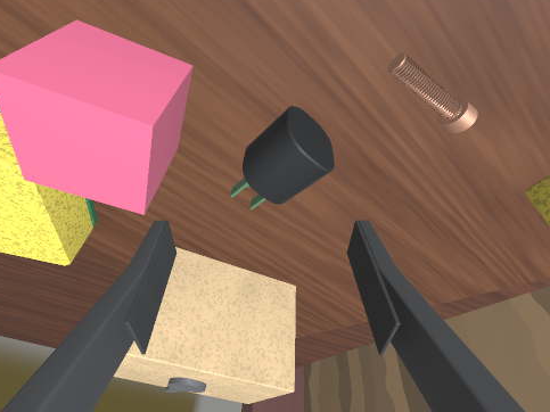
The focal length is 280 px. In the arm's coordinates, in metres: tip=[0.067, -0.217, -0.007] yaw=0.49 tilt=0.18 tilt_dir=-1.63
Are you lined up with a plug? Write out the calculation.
Plug: at (286, 158)
Where the gripper would land: (267, 190)
Error right in the picture ≈ 0.008 m
Error up in the picture ≈ 0.017 m
Picture right, in the arm's axes = (cos(yaw), sin(yaw)) = (cos(0.49), sin(0.49)) = (0.882, 0.471)
Picture up, in the arm's axes = (-sin(yaw), cos(yaw)) = (-0.471, 0.882)
Move = error right × picture right + error up × picture up = 0.008 × (0.882, 0.471) + 0.017 × (-0.471, 0.882) = (-0.001, 0.019) m
Goal = tip + move = (0.067, -0.217) + (-0.001, 0.019) = (0.066, -0.198) m
Length of the move = √((-0.001)² + 0.019²) = 0.019 m
Lined up (within 0.02 m)? 0.019 < 0.02, so yes
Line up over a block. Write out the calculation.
Block: at (92, 113)
Where the gripper would land: (267, 190)
Error right in the picture ≈ -0.054 m
Error up in the picture ≈ 0.043 m
Picture right, in the arm's axes = (cos(yaw), sin(yaw)) = (cos(0.49), sin(0.49)) = (0.882, 0.471)
Picture up, in the arm's axes = (-sin(yaw), cos(yaw)) = (-0.471, 0.882)
Move = error right × picture right + error up × picture up = -0.054 × (0.882, 0.471) + 0.043 × (-0.471, 0.882) = (-0.068, 0.012) m
Goal = tip + move = (0.067, -0.217) + (-0.068, 0.012) = (-0.001, -0.205) m
Length of the move = √((-0.068)² + 0.012²) = 0.069 m
Lined up to begin with (within 0.02 m)? 0.069 ≥ 0.02, so no
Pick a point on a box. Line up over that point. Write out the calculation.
Box: at (220, 332)
Where the gripper would land: (267, 190)
Error right in the picture ≈ -0.029 m
Error up in the picture ≈ -0.125 m
Picture right, in the arm's axes = (cos(yaw), sin(yaw)) = (cos(0.49), sin(0.49)) = (0.882, 0.471)
Picture up, in the arm's axes = (-sin(yaw), cos(yaw)) = (-0.471, 0.882)
Move = error right × picture right + error up × picture up = -0.029 × (0.882, 0.471) + (-0.125) × (-0.471, 0.882) = (0.033, -0.124) m
Goal = tip + move = (0.067, -0.217) + (0.033, -0.124) = (0.100, -0.341) m
Length of the move = √(0.033² + (-0.124)²) = 0.128 m
Lined up to begin with (within 0.02 m)? 0.128 ≥ 0.02, so no
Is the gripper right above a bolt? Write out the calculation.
Bolt: at (434, 95)
Where the gripper would land: (267, 190)
Error right in the picture ≈ 0.064 m
Error up in the picture ≈ 0.036 m
Picture right, in the arm's axes = (cos(yaw), sin(yaw)) = (cos(0.49), sin(0.49)) = (0.882, 0.471)
Picture up, in the arm's axes = (-sin(yaw), cos(yaw)) = (-0.471, 0.882)
Move = error right × picture right + error up × picture up = 0.064 × (0.882, 0.471) + 0.036 × (-0.471, 0.882) = (0.039, 0.062) m
Goal = tip + move = (0.067, -0.217) + (0.039, 0.062) = (0.106, -0.155) m
Length of the move = √(0.039² + 0.062²) = 0.073 m
Lined up (within 0.02 m)? 0.073 ≥ 0.02, so no
